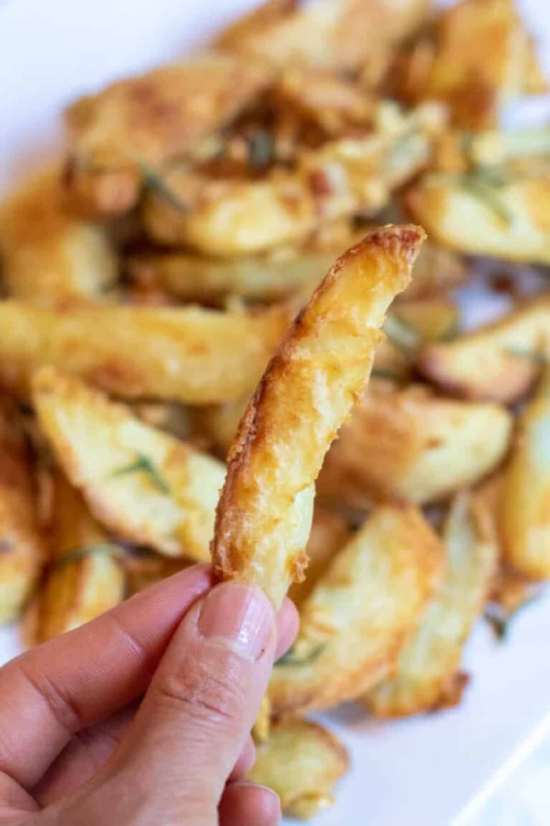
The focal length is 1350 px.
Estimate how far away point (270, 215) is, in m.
0.387
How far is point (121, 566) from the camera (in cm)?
35.1
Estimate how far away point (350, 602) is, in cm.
33.9
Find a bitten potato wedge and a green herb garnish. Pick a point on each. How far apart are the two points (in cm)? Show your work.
Bitten potato wedge: pixel (304, 414), depth ≈ 25.1 cm
Green herb garnish: pixel (144, 468), depth ≈ 34.1 cm
Offset across the image ≈ 4.1 cm
Depth offset = 34.1 - 25.1 = 9.0 cm
Straight-line distance = sqrt(offset across the image^2 + depth offset^2) = sqrt(4.1^2 + 9.0^2) = 9.9 cm
